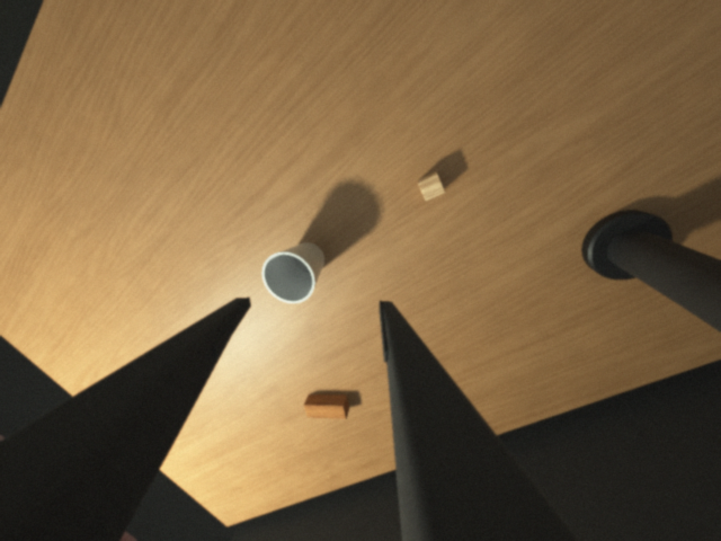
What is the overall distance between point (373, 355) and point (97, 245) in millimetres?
562

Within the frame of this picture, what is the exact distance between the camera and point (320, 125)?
40.1 centimetres

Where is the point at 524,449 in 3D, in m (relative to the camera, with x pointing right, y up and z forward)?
(0.298, -0.325, 0.533)

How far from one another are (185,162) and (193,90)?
104 millimetres

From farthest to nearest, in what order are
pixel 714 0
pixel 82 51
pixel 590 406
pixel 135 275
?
pixel 135 275
pixel 590 406
pixel 82 51
pixel 714 0

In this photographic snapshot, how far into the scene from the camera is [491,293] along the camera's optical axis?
445 mm

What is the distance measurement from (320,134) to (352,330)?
1.047 feet

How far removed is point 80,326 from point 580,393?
100.6 cm

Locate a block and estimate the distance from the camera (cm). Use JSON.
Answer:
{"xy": [327, 406], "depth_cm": 56.2}

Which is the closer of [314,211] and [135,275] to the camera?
[314,211]

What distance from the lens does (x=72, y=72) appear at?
43.9cm

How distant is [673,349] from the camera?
0.426 meters

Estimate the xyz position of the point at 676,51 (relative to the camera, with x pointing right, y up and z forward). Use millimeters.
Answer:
(332, 230, 308)

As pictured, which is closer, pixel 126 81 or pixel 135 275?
pixel 126 81

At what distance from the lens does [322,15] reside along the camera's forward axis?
35.4 centimetres

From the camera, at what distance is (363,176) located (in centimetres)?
41.6

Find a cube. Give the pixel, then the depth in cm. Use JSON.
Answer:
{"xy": [430, 186], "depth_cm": 37.9}

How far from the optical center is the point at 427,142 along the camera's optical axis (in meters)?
0.384

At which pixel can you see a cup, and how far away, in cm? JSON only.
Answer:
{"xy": [293, 272], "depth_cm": 47.3}

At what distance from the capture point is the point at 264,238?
0.484 m
